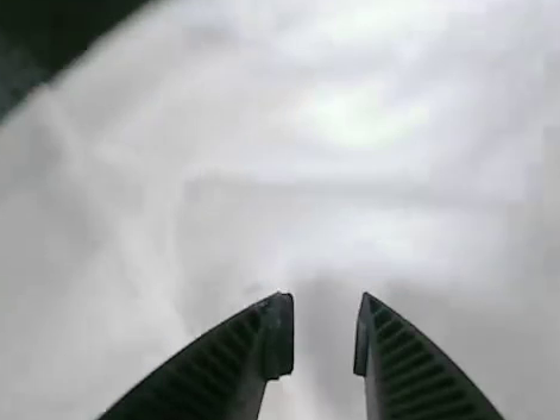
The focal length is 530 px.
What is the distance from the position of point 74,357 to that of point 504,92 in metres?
0.142

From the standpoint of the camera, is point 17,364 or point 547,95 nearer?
point 547,95

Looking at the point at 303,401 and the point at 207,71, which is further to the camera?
the point at 303,401

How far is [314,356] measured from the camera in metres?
0.161

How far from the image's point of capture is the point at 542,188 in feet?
0.482

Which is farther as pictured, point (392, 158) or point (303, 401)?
point (303, 401)

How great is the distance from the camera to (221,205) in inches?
5.85

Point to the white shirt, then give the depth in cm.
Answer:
(351, 114), 14.2 cm

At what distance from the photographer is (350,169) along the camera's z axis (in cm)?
14.5

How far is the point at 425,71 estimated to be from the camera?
5.47 inches

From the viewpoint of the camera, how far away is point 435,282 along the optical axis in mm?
155

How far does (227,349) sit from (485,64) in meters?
0.097

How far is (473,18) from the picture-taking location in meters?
0.135

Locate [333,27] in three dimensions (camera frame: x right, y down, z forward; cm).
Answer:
(1.4, -4.6, 13.6)

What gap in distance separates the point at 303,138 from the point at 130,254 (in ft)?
0.188

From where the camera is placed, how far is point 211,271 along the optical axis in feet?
0.504

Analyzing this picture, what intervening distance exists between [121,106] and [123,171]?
1.7 centimetres

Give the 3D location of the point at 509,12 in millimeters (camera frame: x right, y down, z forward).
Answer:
(59, -51, 135)
